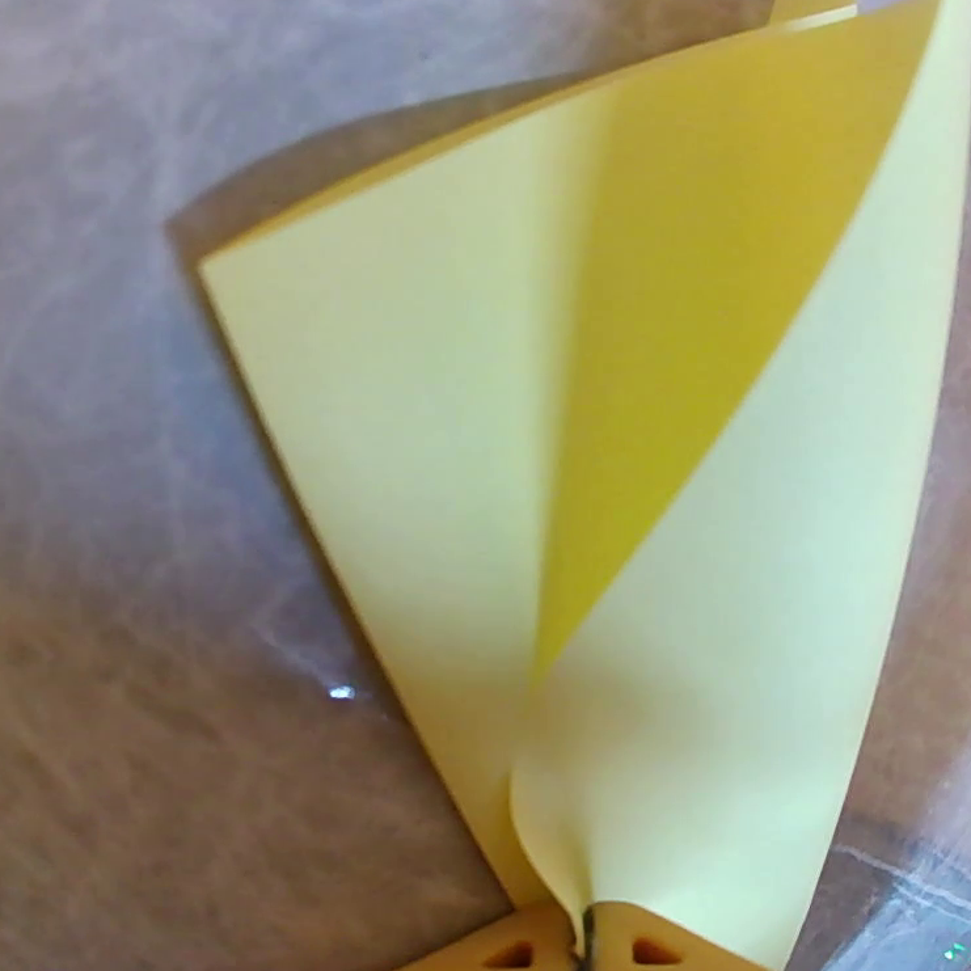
Are my finger tips less than 33 mm off from the paper at column 630, row 376?
Answer:
no
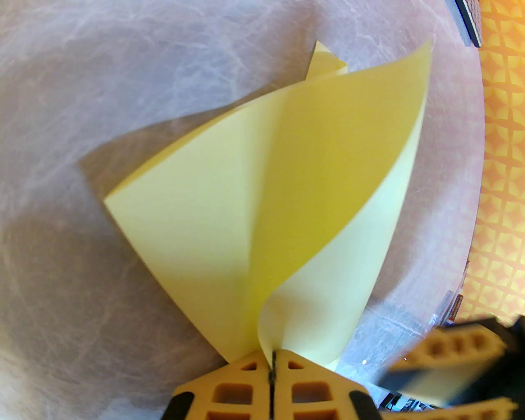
Are my finger tips less than 110 mm off from the paper at column 263, row 196?
Answer:
yes
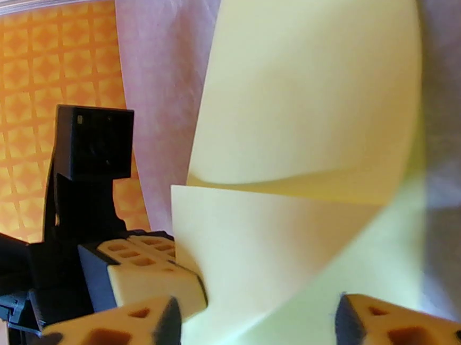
Are my finger tips less than 200 mm off from the folded paper at column 310, row 71?
Answer:
yes
